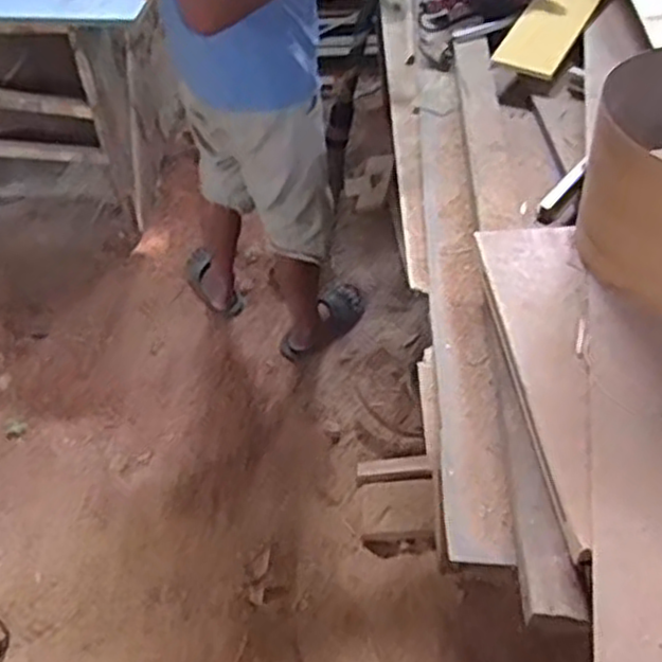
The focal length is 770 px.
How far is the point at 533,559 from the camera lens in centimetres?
81.7

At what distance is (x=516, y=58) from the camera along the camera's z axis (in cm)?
140.5

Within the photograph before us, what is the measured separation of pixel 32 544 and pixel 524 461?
126.7 cm

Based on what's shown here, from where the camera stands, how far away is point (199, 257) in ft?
7.604

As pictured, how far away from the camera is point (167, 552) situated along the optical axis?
1.790 m

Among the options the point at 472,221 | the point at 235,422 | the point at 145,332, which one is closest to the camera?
the point at 472,221

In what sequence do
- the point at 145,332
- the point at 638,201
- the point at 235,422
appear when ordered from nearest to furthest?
the point at 638,201, the point at 235,422, the point at 145,332

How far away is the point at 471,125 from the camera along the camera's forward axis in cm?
131.6

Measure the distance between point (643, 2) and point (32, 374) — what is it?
1702mm

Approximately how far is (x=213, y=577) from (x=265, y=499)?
20.4 cm

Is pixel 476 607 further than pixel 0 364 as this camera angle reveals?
No

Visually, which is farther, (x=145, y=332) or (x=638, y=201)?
(x=145, y=332)

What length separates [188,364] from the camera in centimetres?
205.4

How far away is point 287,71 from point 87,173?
3.459ft

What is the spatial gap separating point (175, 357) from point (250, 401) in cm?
26.3

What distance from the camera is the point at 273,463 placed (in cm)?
189.8

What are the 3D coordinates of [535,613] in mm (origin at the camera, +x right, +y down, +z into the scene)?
(207, 280, 787)

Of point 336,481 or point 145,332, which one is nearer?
point 336,481

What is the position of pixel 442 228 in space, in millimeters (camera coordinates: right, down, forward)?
(178, -166, 1198)

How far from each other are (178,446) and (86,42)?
1047 millimetres

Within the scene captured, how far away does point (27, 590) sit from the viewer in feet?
5.580

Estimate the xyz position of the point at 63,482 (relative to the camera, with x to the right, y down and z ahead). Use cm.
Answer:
(-62.4, 34.7, 187.4)

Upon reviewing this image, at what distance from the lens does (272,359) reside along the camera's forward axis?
6.589ft
